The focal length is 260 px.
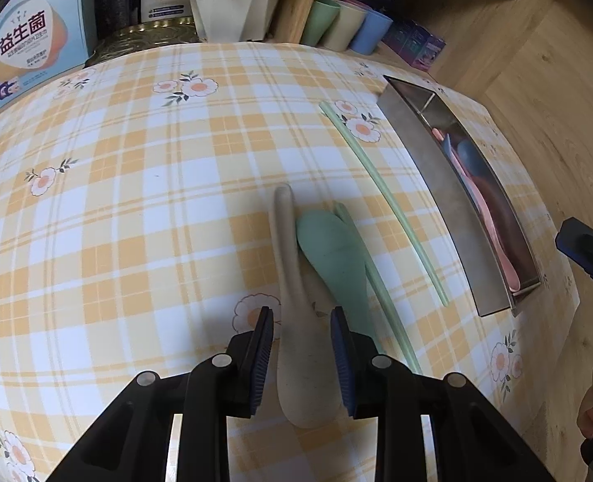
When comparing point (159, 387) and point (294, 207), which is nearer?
point (159, 387)

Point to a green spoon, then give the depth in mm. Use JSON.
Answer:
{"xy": [335, 259], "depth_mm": 147}

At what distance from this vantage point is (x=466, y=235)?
0.186m

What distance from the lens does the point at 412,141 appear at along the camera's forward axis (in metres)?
0.231

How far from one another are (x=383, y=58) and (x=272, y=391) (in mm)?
630

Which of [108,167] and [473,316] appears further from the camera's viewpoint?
[473,316]

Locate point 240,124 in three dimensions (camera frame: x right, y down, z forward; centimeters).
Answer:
(-4.8, -9.9, 19.8)

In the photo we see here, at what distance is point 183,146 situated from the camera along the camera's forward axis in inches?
6.88

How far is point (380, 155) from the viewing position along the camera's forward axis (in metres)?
0.227

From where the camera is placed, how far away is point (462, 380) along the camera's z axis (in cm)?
6.1

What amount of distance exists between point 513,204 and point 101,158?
516mm

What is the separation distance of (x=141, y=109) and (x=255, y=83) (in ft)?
0.395

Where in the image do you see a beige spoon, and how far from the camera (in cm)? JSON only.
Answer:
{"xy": [298, 345], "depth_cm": 13.2}

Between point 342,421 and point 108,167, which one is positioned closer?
point 342,421

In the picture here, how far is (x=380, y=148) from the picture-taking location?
9.10 inches

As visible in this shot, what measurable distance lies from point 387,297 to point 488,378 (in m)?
0.136

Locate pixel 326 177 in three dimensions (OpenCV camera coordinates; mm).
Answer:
(24, -50, 194)

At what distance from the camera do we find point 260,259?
0.152 metres

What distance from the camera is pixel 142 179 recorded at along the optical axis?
154mm
